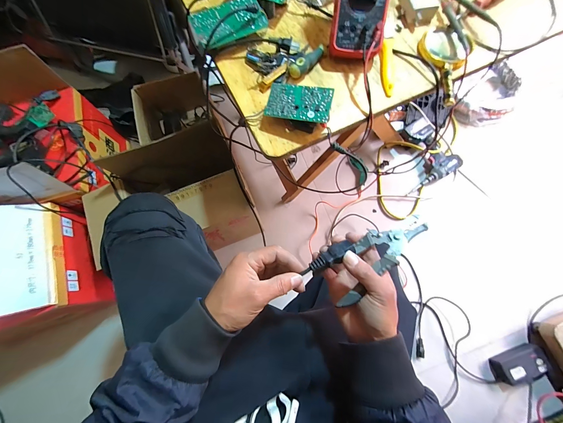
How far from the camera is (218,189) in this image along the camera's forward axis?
0.61 metres

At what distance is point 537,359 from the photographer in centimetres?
71.6

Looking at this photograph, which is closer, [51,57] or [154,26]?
[154,26]

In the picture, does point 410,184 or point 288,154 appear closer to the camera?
point 288,154

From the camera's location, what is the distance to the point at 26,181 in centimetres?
58.2

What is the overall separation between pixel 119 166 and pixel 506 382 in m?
1.26

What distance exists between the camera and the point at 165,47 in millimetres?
796

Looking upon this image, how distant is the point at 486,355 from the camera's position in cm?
74.7

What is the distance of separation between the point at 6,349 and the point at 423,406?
3.985 ft

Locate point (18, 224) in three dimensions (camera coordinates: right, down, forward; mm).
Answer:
(-653, 33, 592)

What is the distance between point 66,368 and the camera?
0.82 m

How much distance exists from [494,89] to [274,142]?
1.17 metres

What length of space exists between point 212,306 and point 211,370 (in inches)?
3.34

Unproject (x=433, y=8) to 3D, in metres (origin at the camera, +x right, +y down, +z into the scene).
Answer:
(0.273, -0.364, 0.428)

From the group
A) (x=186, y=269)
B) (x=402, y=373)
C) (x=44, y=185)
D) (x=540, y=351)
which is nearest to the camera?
(x=402, y=373)

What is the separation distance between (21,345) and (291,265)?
1087mm

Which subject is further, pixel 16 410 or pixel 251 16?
pixel 16 410

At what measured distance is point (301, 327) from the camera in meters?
0.39

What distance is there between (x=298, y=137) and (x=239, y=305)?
265 millimetres

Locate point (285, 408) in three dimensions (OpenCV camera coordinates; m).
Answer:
(0.006, 0.271, 0.328)

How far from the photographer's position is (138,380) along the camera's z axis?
0.25 m

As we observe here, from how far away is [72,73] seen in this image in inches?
41.41

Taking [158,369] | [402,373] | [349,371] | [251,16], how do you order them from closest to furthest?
[158,369] < [402,373] < [349,371] < [251,16]
